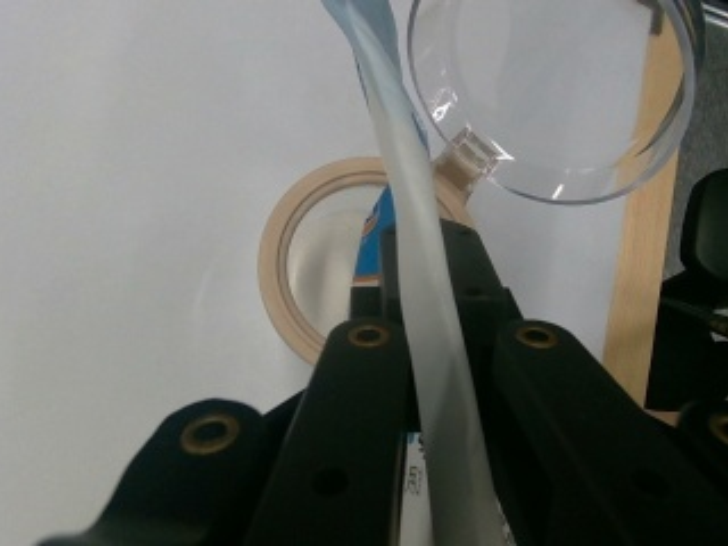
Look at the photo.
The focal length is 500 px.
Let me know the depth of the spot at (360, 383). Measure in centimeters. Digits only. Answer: 6.9
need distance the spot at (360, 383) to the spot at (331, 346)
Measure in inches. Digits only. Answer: 0.4
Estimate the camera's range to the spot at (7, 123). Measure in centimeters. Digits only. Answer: 25.6
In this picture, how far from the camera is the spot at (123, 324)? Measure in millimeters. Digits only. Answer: 247
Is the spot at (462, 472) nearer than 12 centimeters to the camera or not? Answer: Yes.
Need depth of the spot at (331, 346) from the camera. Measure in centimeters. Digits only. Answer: 7.8
